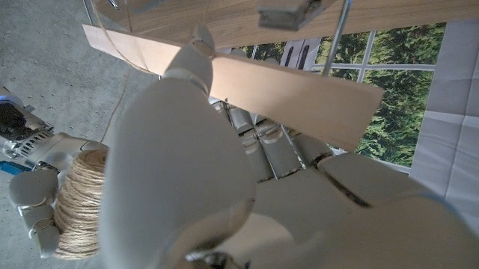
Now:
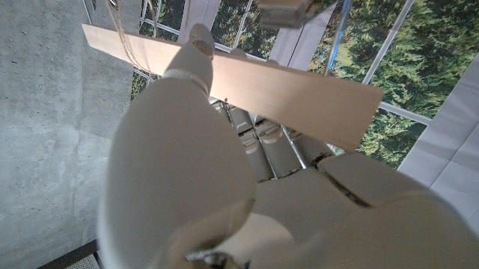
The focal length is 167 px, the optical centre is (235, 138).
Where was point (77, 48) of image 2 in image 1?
[108, 134]
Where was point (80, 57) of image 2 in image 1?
[109, 140]
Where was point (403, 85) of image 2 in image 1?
[376, 140]
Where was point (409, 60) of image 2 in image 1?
[373, 120]
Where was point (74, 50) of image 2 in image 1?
[105, 136]
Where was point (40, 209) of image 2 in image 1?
out of view
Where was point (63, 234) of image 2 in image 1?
out of view
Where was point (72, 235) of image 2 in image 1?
out of view
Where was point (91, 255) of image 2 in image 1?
out of view
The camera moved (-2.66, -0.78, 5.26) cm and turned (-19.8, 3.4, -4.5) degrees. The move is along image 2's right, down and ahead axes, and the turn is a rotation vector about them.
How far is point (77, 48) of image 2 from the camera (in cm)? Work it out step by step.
Match in image 1: (108, 134)
Lens distortion: small, but non-square pixels can throw off triangulation
Depth by eye ≈ 66.2 cm
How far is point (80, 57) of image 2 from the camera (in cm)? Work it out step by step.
Match in image 1: (109, 140)
Lens distortion: small, but non-square pixels can throw off triangulation
Depth by eye ≈ 67.9 cm
